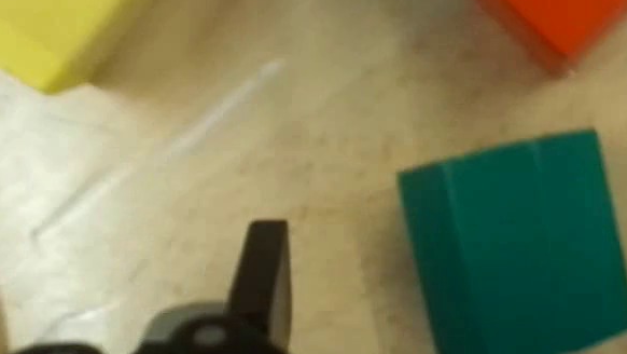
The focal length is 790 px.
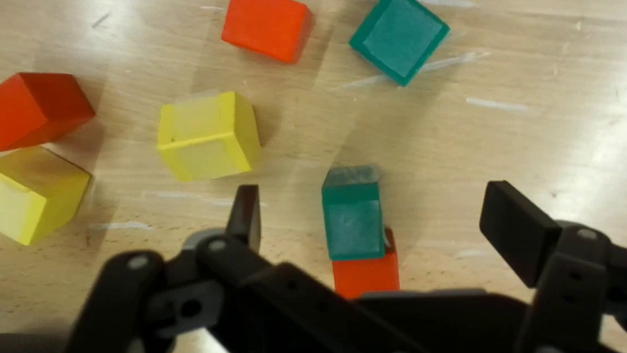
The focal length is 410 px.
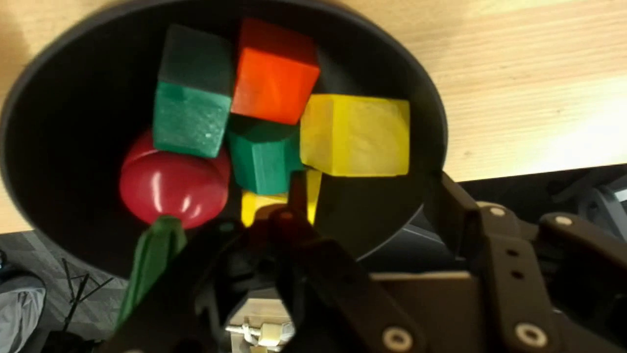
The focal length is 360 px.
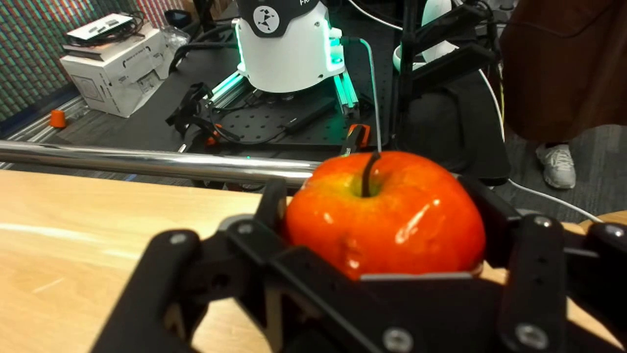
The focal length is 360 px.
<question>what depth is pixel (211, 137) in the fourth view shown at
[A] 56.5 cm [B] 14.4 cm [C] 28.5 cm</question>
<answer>A</answer>
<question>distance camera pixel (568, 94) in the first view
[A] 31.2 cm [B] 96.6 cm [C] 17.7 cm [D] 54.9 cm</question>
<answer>C</answer>
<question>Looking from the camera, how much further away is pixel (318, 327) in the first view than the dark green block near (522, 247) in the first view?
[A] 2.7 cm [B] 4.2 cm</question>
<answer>B</answer>
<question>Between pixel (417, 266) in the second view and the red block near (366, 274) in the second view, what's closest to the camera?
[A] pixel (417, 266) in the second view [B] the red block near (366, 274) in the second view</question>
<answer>B</answer>
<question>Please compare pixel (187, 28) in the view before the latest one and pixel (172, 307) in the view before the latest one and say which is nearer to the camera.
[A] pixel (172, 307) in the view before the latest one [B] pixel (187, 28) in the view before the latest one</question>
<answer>A</answer>
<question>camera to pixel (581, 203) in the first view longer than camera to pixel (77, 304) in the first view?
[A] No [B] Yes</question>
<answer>A</answer>
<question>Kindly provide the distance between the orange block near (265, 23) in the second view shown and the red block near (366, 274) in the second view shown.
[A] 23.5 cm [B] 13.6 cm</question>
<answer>B</answer>
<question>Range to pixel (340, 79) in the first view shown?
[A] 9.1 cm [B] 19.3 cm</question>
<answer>B</answer>
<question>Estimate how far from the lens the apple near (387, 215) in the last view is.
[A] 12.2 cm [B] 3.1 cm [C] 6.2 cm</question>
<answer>A</answer>
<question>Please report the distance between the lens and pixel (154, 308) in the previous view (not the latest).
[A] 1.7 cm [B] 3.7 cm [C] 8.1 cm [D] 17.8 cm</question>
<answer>C</answer>
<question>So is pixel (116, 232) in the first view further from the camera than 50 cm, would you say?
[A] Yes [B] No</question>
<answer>B</answer>
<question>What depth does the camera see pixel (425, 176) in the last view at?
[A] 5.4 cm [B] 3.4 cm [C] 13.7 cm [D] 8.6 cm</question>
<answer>C</answer>
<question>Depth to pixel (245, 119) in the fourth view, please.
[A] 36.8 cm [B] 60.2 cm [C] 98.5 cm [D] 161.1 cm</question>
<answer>B</answer>
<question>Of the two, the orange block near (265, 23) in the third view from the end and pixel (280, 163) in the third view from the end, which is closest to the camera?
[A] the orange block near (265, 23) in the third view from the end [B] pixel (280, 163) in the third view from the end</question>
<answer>A</answer>
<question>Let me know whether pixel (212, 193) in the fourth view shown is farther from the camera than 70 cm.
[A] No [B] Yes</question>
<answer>A</answer>
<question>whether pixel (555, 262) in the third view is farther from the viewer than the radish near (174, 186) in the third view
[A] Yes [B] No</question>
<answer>B</answer>
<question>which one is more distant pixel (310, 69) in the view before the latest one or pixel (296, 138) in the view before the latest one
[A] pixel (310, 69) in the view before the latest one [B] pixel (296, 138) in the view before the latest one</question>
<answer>B</answer>
